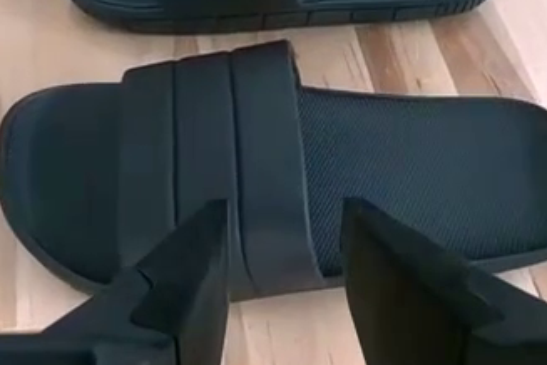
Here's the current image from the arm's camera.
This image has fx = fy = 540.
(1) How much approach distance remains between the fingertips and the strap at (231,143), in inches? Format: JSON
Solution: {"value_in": 3.5}
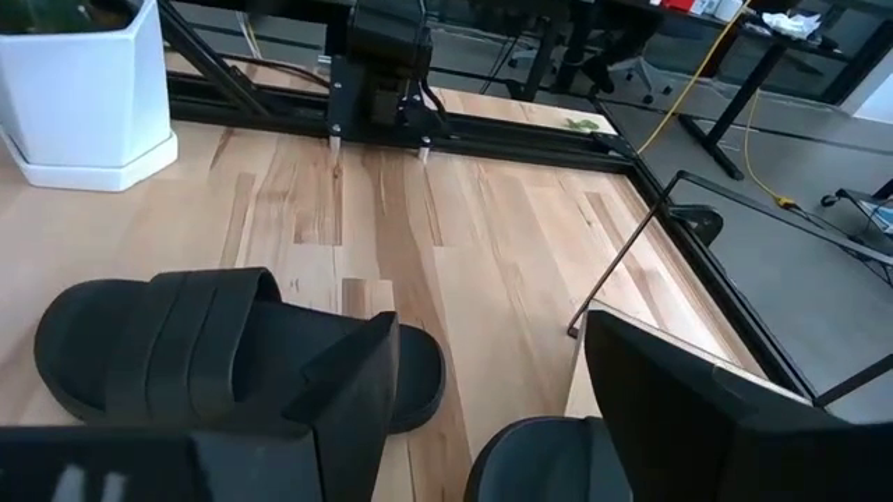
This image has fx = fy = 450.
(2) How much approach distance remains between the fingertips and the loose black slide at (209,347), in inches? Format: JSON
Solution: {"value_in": 5.0}
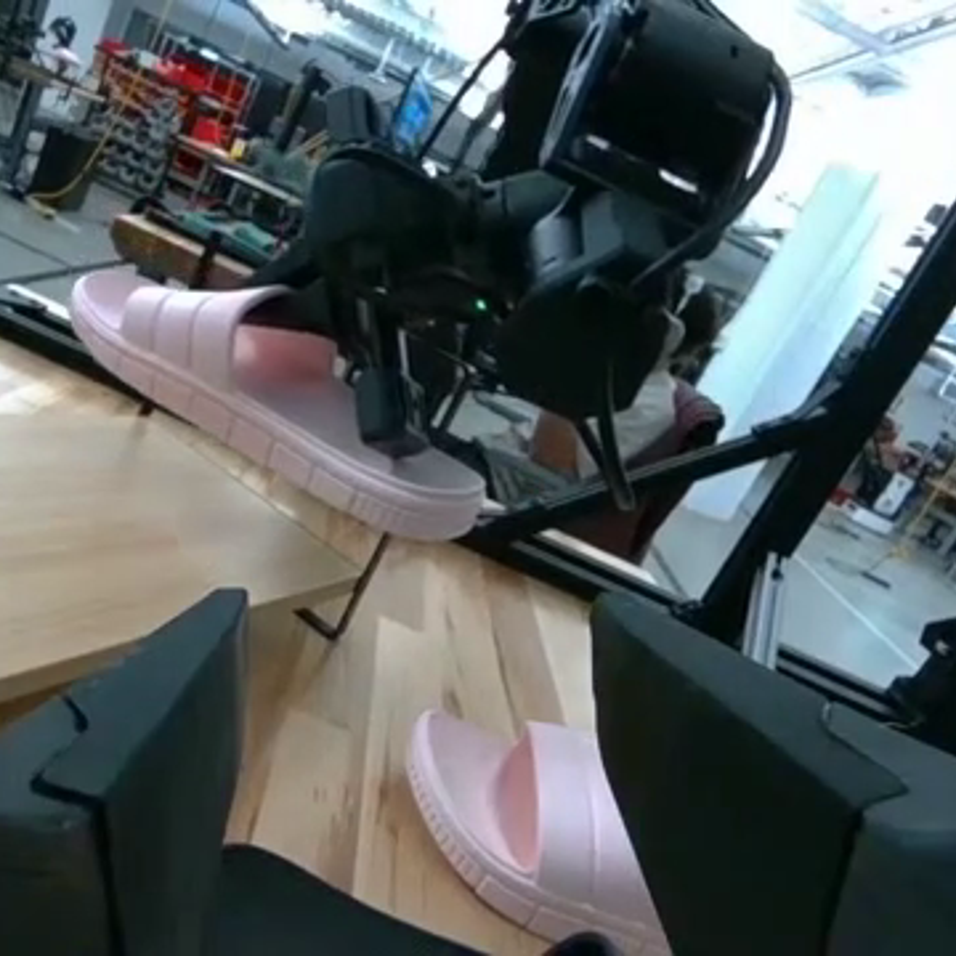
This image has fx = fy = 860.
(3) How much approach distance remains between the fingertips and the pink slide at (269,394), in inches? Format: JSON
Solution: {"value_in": 12.0}
